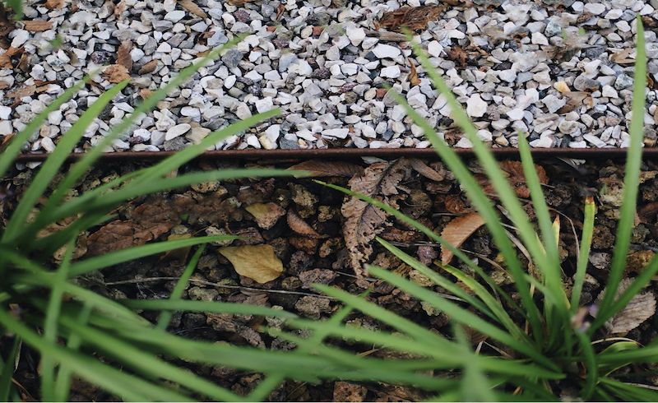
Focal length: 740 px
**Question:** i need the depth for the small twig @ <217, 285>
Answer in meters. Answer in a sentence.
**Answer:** The estimated depth of the small twig @ <217, 285> from the camera is 0.690m.

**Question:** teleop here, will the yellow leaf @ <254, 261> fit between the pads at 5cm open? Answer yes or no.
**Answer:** yes

